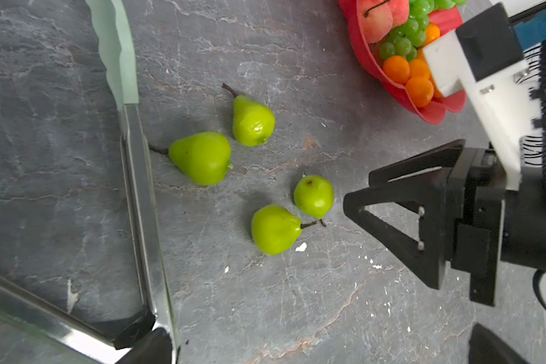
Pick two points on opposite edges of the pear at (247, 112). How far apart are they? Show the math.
Actual size ≈ 2.3 cm
Endpoints: (234, 116), (268, 108)
Size in the image = sqrt((268 - 234)^2 + (116 - 108)^2) = 35 px
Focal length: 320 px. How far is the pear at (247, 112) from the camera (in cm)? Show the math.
Distance = focal length * actual size / size in the image = 320 * 2.3 / 35 = 21.0 cm
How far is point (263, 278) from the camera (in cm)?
22.8
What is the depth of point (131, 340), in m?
0.154
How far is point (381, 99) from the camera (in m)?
0.364
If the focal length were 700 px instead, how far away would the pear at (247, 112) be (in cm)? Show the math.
Distance = focal length * actual size / size in the image = 700 * 2.3 / 35 = 46.0 cm
